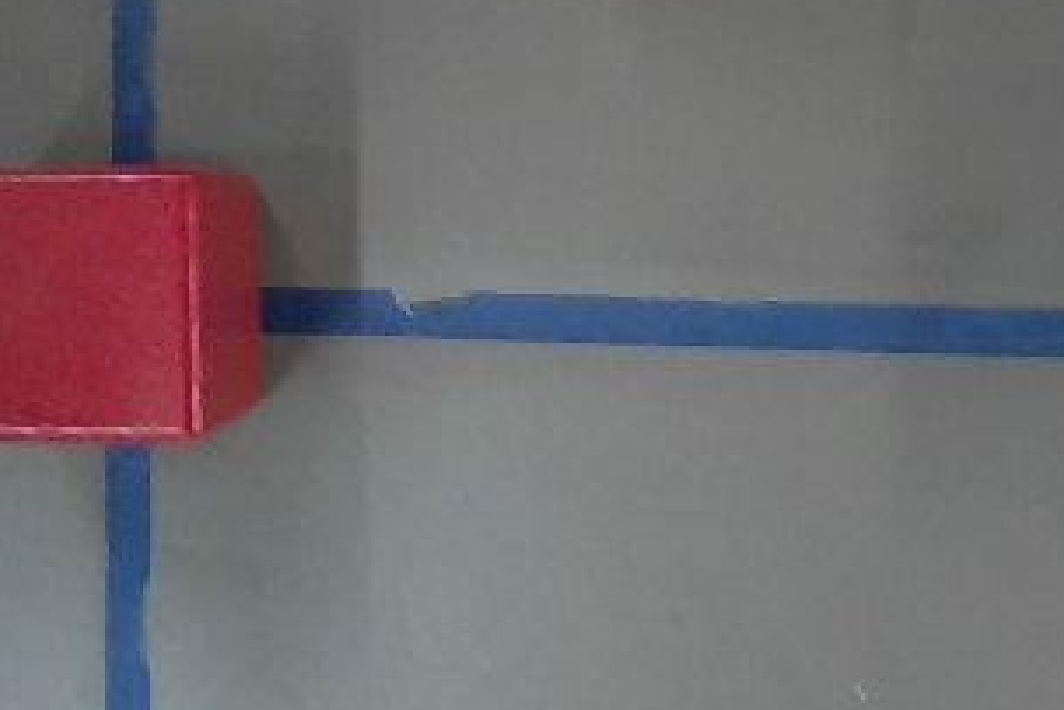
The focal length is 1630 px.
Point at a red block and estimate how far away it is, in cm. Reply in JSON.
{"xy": [96, 285], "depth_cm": 29.1}
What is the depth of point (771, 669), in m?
0.340
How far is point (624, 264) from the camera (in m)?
0.332
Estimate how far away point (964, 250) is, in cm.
32.7
